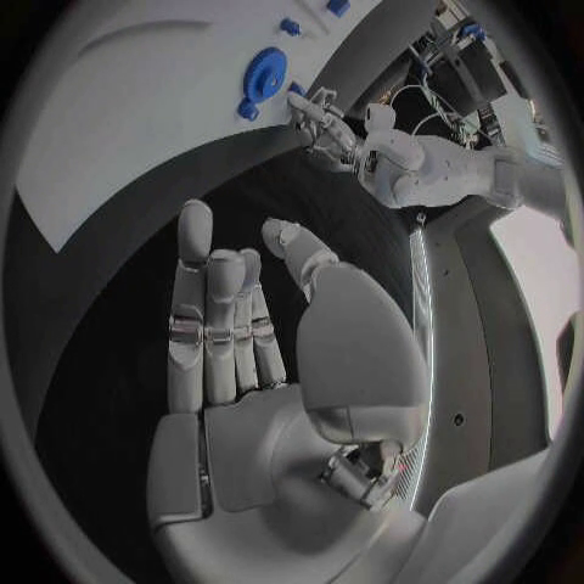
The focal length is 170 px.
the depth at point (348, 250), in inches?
41.6in
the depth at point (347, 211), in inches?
46.3in
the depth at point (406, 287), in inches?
61.7in
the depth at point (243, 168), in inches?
11.4in
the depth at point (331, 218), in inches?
41.0in
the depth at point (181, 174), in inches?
6.4in
